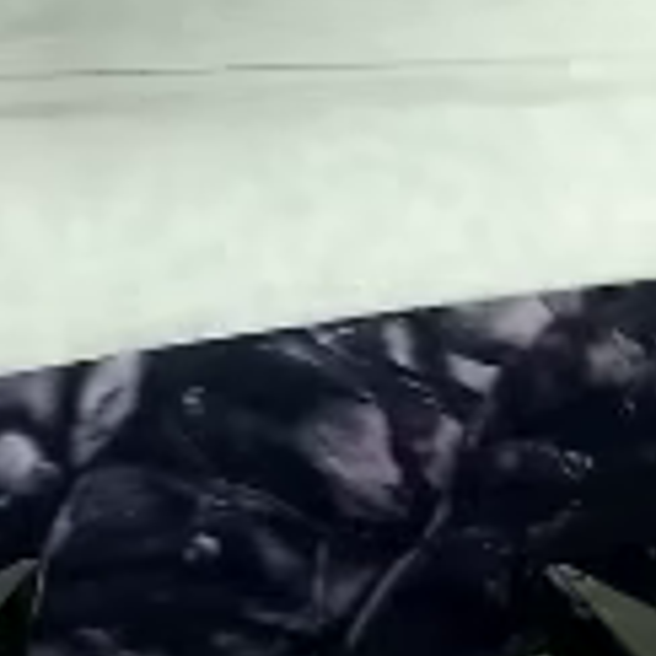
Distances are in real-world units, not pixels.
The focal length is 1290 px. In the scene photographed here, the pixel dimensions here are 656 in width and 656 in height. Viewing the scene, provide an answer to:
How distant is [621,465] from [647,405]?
2.6cm

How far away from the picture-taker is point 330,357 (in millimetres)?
454

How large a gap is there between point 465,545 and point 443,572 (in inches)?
0.53

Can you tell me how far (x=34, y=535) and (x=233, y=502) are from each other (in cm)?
7.1

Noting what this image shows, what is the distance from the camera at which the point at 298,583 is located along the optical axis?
47.1 centimetres

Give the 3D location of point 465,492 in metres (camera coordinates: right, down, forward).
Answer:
(0.052, 0.063, 0.495)

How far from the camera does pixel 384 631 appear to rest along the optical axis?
1.623 ft

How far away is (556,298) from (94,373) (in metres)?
0.179

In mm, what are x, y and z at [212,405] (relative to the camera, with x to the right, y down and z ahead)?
(-39, 27, 437)

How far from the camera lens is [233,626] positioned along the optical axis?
463mm

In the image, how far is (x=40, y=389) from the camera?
1.338ft

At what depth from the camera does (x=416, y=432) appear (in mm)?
478

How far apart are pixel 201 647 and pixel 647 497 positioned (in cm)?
20.1

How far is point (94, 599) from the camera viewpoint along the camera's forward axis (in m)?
0.434

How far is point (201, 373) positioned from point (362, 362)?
0.062m

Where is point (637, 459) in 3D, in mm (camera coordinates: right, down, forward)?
(126, 54, 531)

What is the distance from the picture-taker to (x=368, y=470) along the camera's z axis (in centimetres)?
47.2

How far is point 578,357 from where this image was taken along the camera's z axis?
50.1 cm
